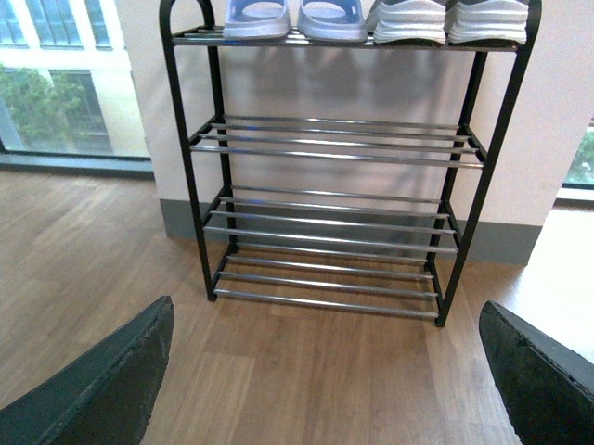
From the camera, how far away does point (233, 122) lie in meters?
0.812

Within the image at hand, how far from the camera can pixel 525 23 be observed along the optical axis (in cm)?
43.5

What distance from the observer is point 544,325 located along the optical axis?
0.748 m

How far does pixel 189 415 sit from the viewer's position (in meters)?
0.599

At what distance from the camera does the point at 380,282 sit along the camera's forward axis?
0.858 metres

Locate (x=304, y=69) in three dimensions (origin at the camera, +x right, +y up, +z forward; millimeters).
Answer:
(15, 316, 741)

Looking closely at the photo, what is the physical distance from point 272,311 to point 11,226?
2.803 ft

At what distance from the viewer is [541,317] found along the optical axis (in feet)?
2.513

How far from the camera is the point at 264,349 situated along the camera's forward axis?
2.306 feet

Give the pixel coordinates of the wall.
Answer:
[334, 83]

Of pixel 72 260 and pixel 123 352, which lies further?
pixel 72 260

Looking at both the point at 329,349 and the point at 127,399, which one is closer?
the point at 127,399

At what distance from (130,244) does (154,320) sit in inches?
39.23

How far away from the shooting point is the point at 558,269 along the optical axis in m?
0.897

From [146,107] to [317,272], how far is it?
55.4 centimetres

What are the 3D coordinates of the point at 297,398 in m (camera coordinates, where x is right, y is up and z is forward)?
(0.000, -0.290, 0.622)

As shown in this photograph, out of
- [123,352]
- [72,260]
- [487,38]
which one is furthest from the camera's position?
[72,260]

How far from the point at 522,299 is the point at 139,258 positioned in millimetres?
913
